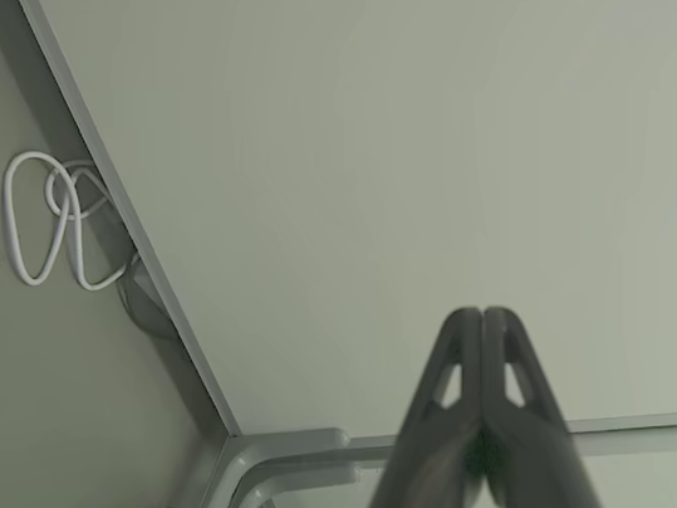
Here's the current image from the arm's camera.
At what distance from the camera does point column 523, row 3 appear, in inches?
I'd estimate 23.3 in.

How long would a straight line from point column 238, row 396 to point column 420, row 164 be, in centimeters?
It comes to 46.8 cm.

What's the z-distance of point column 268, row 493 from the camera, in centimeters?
It's roughly 102.8 cm from the lens.

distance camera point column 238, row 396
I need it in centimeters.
Depth: 96.0 cm.

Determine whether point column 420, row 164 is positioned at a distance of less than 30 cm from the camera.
No

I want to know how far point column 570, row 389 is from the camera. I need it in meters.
Its depth is about 0.813 m.

